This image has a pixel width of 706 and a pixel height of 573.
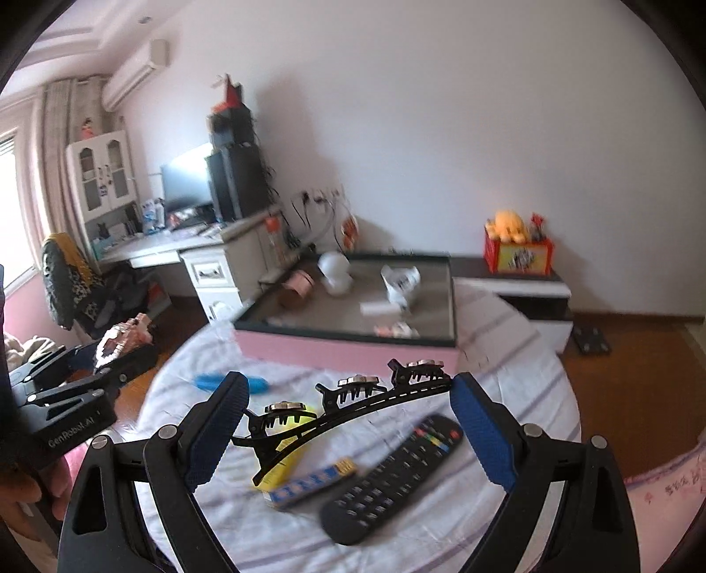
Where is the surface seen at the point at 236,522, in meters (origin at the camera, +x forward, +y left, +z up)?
(0.160, 0.095, -0.188)

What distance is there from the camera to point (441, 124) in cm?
102.6

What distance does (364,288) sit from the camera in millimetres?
483

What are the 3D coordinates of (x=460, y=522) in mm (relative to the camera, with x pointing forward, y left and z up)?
(144, -87, -170)

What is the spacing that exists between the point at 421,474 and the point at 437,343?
130 millimetres

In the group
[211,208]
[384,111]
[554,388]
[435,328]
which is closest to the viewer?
[554,388]

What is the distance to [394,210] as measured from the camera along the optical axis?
131.5 cm

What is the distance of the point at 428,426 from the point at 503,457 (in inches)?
7.10

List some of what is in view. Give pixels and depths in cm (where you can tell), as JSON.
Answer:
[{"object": "blue marker", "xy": [257, 385], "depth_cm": 29.6}, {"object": "black remote", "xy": [393, 481], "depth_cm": 18.1}, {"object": "black hair clip", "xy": [349, 401]}, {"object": "blue-and-yellow box", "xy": [309, 483], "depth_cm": 18.5}, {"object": "yellow highlighter", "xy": [287, 463]}]

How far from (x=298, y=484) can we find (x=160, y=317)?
8.060 ft

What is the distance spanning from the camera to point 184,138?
1.366 metres

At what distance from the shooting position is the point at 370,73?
3.181ft

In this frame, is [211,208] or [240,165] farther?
[211,208]

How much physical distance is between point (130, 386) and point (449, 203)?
7.151 ft

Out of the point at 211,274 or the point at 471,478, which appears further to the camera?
the point at 211,274

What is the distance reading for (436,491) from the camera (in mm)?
174

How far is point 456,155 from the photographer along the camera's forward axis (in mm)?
1086

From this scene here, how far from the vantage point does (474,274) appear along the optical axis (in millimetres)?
1128
